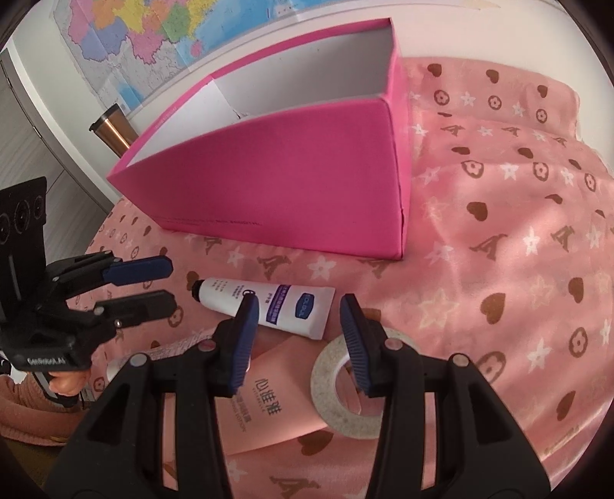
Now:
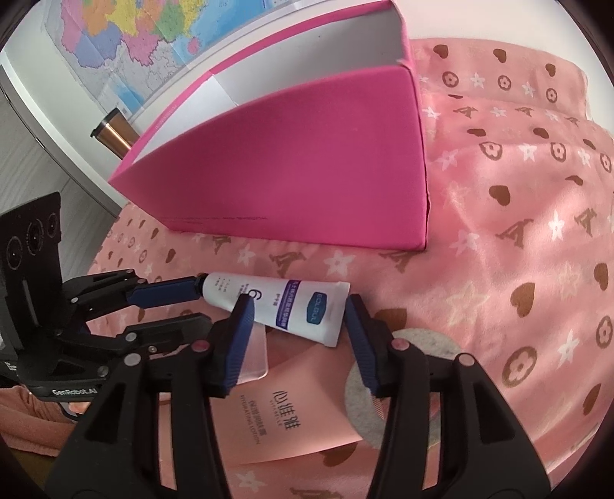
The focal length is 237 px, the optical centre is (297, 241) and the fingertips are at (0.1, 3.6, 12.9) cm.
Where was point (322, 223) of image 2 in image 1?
[308, 230]
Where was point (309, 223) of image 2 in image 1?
[296, 230]
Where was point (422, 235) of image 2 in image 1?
[399, 246]
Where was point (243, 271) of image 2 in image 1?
[232, 272]
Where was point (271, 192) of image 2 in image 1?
[262, 201]
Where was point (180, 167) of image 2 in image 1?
[178, 174]
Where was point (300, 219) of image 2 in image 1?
[287, 227]
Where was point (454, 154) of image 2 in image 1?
[436, 171]
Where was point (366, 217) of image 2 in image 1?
[346, 227]
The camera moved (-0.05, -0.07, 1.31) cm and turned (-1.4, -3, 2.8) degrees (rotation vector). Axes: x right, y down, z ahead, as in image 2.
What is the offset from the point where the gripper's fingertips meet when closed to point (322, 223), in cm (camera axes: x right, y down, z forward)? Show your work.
Same point in image 1: (308, 230)
Lens distortion: small
Without the rotation = (308, 230) rotated by (1.4, 3, -2.8) degrees = (320, 223)
Disparity in x = 320 - 322 = -2 px, too small to triangulate
Depth ~ 13.3 cm
Right of the camera = (x - centre x) * depth / focal length = (322 - 297) * 13.3 / 237 = 1.4 cm
Down from the camera = (y - centre y) * depth / focal length = (223 - 241) * 13.3 / 237 = -1.0 cm
From the fingertips = (right, down, depth) - fingertips = (1.4, -1.0, 13.3) - (0.1, 3.6, 12.9) = (1.3, -4.6, 0.4) cm
Would the fingertips close on that exact spot? no
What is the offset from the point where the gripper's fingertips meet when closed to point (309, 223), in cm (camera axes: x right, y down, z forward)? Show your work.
Same point in image 1: (296, 230)
Lens distortion: small
Without the rotation = (296, 230) rotated by (1.4, 3, -2.8) degrees = (308, 224)
Disparity in x = 308 - 309 = -1 px, too small to triangulate
Depth ~ 13.8 cm
Right of the camera = (x - centre x) * depth / focal length = (309 - 297) * 13.8 / 237 = 0.7 cm
Down from the camera = (y - centre y) * depth / focal length = (223 - 241) * 13.8 / 237 = -1.0 cm
From the fingertips = (right, down, depth) - fingertips = (0.7, -1.0, 13.8) - (0.1, 3.6, 12.9) = (0.6, -4.6, 0.9) cm
Would the fingertips close on that exact spot? no
